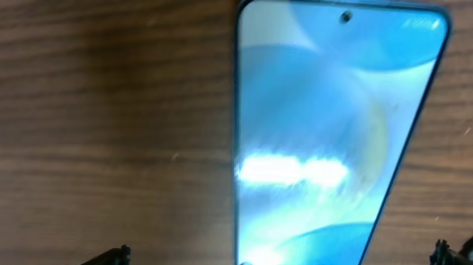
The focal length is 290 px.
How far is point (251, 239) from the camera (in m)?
0.161
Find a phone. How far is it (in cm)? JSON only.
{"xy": [338, 59], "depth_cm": 10.5}
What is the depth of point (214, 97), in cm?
12.2
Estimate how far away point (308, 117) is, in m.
0.119
